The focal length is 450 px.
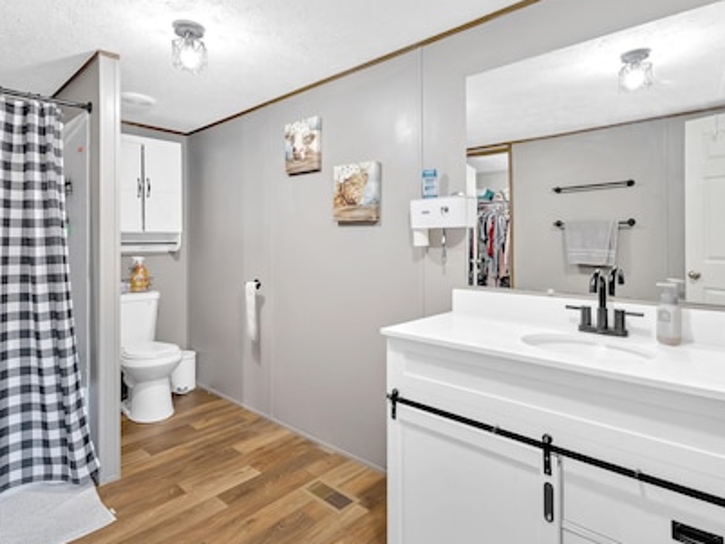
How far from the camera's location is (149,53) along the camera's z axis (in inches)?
86.2

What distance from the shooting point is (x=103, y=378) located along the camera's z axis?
7.63 ft

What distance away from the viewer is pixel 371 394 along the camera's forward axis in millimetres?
2424

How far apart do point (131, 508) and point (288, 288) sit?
4.47ft

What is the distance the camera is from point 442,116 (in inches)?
79.7

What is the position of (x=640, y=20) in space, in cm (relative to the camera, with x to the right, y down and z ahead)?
(95, -86, 147)

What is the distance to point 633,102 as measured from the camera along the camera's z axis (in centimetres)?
154

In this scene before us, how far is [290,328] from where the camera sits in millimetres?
2880

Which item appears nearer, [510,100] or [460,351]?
[460,351]

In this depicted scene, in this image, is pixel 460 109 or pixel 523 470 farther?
pixel 460 109

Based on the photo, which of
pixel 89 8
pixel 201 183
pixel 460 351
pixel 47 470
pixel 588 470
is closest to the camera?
pixel 588 470

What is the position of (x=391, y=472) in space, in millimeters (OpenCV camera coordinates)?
(106, 718, 1664)

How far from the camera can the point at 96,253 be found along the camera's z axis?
7.52ft

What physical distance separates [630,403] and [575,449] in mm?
192

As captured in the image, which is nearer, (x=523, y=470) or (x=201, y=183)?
(x=523, y=470)

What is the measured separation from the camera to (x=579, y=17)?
1.60 meters

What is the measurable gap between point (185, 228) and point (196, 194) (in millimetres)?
329

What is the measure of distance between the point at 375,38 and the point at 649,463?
191cm

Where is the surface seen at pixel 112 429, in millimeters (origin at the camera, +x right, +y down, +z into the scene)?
(-1272, 794, 2357)

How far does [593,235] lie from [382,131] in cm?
115

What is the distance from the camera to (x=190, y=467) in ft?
8.22

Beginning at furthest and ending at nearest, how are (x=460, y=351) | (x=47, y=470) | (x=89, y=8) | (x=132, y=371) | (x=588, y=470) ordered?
(x=132, y=371)
(x=47, y=470)
(x=89, y=8)
(x=460, y=351)
(x=588, y=470)

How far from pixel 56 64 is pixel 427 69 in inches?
76.2
